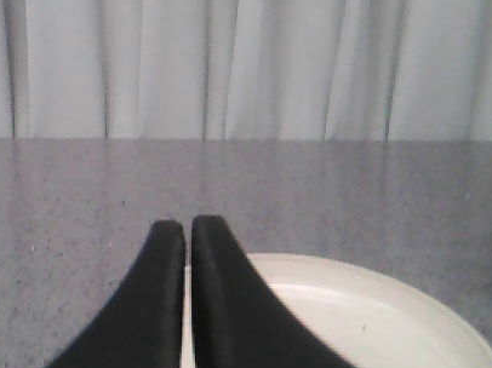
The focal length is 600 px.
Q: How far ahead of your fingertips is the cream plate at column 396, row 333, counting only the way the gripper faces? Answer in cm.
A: ~17.2 cm.
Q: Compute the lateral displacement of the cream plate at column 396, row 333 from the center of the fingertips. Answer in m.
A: Right by 0.125 m.
